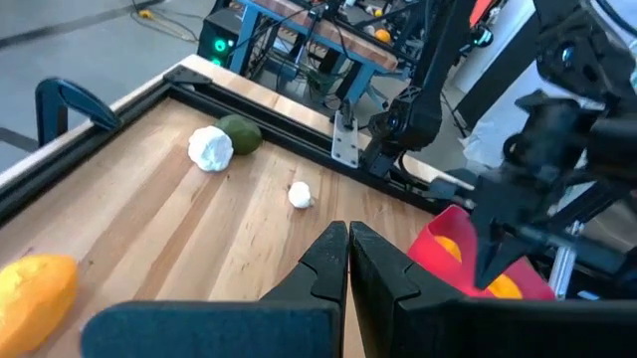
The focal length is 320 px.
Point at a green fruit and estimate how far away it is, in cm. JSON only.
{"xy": [235, 124], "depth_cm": 45.7}
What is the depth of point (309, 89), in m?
2.607
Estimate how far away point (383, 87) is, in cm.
327.8
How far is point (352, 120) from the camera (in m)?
0.666
